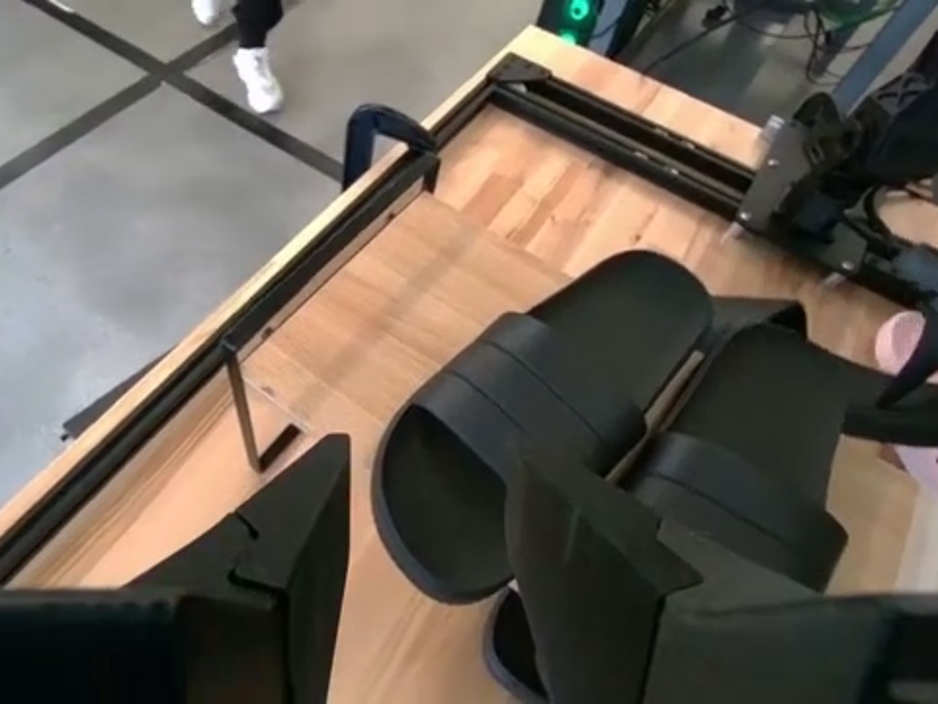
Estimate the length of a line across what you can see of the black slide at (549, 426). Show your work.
Actual span ≈ 9.1 cm
Endpoints: (465, 348), (601, 474)
Span in the image = sqrt((601 - 465)^2 + (474 - 348)^2) = 185 px
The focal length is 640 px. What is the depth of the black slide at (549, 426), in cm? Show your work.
Distance = focal length * actual span / span in the image = 640 * 9.1 / 185 = 31.5 cm
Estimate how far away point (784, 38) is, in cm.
239.6
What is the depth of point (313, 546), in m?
0.069
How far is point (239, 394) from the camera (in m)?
0.396
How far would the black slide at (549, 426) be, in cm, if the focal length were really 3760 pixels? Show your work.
Distance = focal length * actual span / span in the image = 3760 * 9.1 / 185 = 185.0 cm
